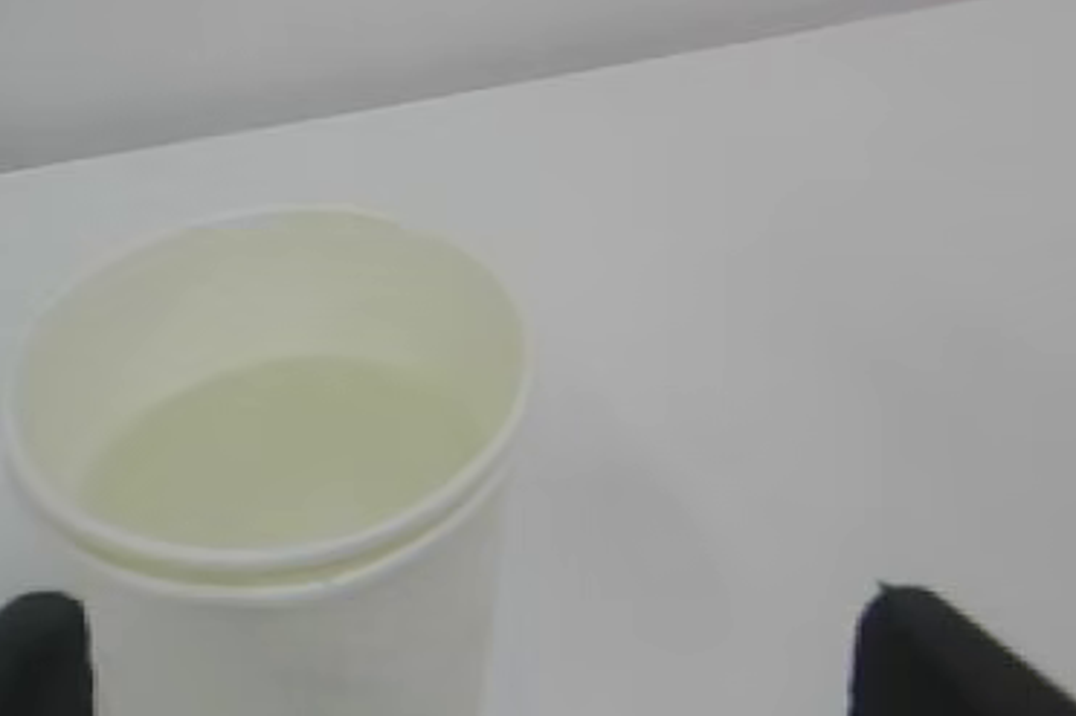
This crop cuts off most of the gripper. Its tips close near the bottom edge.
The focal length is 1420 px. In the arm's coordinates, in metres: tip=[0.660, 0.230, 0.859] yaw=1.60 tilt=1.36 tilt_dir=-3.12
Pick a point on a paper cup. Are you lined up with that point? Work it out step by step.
Paper cup: pixel (268, 410)
Going straight down, the gripper lands: below the picture
Offset right in the picture ≈ -0.030 m
Offset up in the picture ≈ 0.094 m
Picture right, in the arm's axes = (cos(yaw), sin(yaw)) = (cos(1.60), sin(1.60)) = (-0.029, 1.000)
Picture up, in the arm's axes = (-sin(yaw), cos(yaw)) = (-1.000, -0.029)
Move = offset right × picture right + offset up × picture up = -0.030 × (-0.029, 1.000) + 0.094 × (-1.000, -0.029) = (-0.093, -0.033) m
New position = tip + move = (0.660, 0.230) + (-0.093, -0.033) = (0.567, 0.197) m
Length of the move = √((-0.093)² + (-0.033)²) = 0.099 m
Lined up (within 0.02 m)? 0.099 ≥ 0.02, so no
